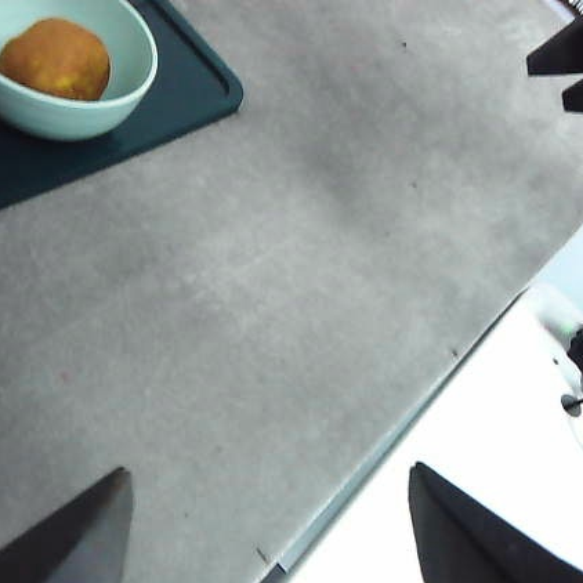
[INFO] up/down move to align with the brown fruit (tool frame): up by 93 millimetres
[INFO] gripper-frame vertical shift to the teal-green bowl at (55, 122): up by 58 millimetres
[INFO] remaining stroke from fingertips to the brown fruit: 300 millimetres
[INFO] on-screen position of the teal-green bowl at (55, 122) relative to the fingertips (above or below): above
